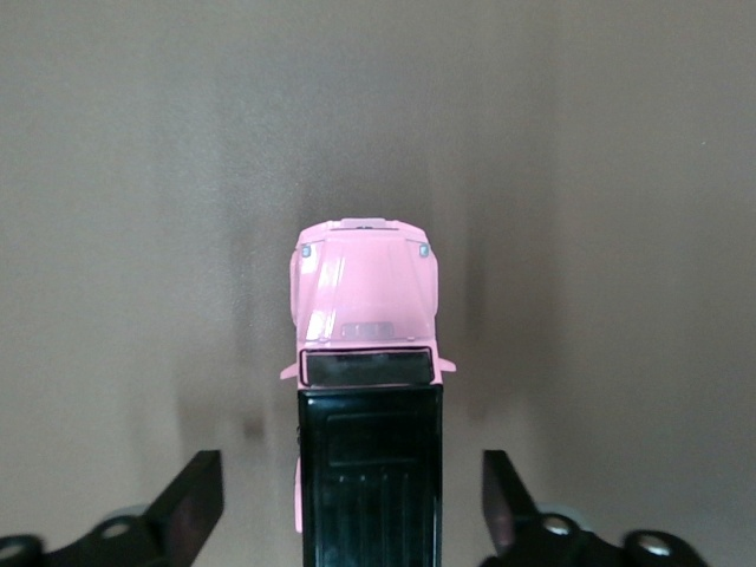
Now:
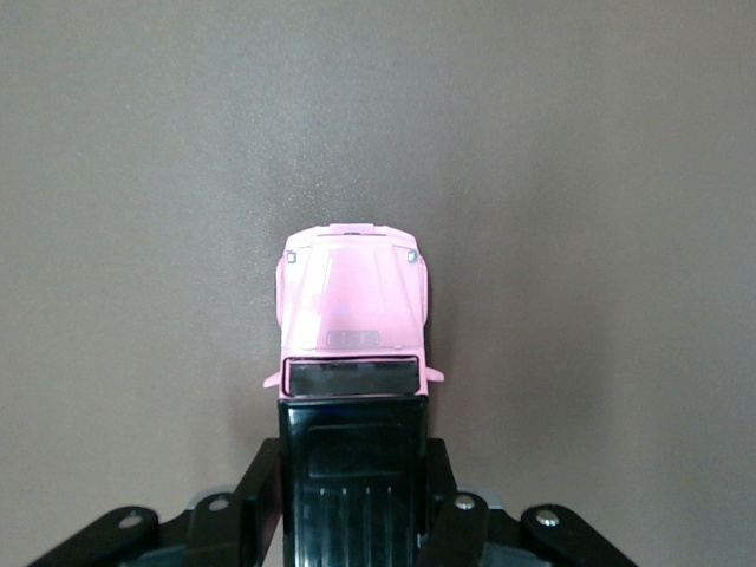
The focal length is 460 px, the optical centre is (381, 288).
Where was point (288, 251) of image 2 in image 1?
moved
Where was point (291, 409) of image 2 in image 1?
moved
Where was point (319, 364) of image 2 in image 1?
moved
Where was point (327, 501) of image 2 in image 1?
moved
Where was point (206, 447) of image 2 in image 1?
out of view
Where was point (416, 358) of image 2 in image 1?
moved
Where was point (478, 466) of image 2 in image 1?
out of view
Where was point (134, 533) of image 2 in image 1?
on the gripper
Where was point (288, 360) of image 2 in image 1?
moved
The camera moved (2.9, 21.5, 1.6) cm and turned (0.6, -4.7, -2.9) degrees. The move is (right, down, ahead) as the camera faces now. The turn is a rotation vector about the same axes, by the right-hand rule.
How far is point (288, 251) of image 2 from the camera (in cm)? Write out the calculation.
Match in image 1: it moved, so can't triangulate
Depth by eye ~ 14.9 cm
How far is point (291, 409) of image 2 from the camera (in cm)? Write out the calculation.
Match in image 1: it moved, so can't triangulate
Depth by eye ~ 13.2 cm
